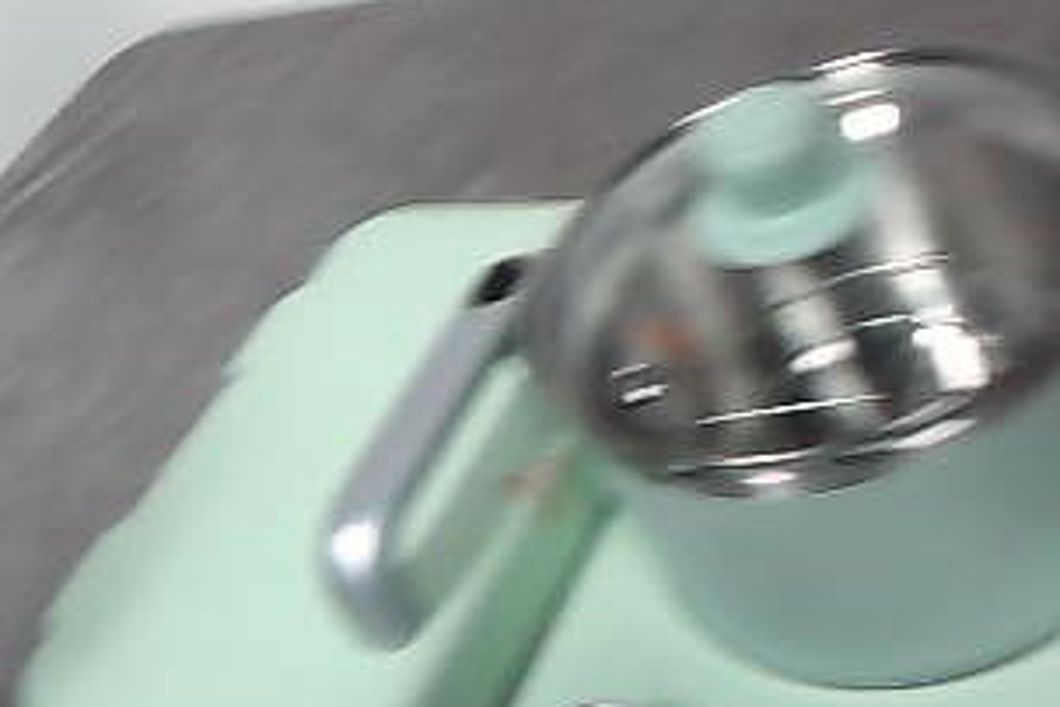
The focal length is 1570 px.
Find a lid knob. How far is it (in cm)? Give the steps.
Pixel: (781, 166)
Edge pixels: (781, 84), (795, 258)
Span in pixels = √((795 - 781)² + (258 - 84)²) = 175 px
Physical span ≈ 4.3 cm
Depth = focal length · physical span / span in pixels = 1570 · 4.3 / 175 = 38.6 cm
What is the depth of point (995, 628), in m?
0.393
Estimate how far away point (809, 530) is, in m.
0.374
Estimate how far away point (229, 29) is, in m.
1.068
